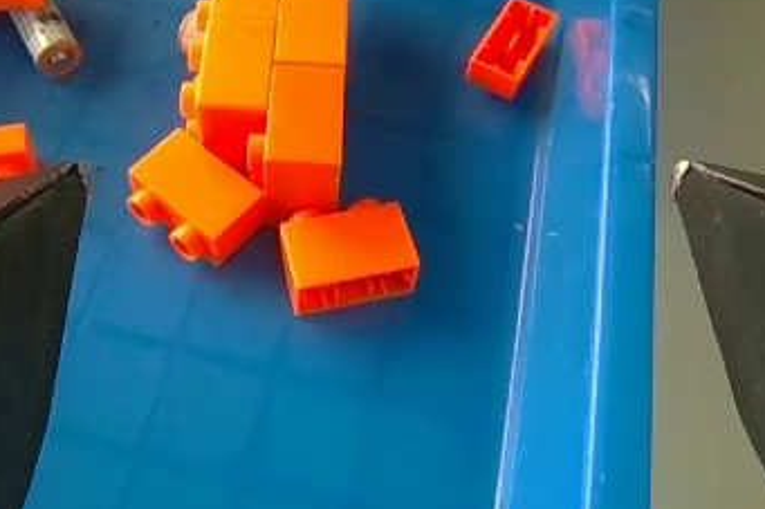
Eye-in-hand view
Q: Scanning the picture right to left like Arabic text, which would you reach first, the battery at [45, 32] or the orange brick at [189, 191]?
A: The orange brick.
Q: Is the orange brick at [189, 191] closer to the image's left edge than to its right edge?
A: Yes.
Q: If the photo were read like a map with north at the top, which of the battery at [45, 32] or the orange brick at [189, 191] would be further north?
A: The battery.
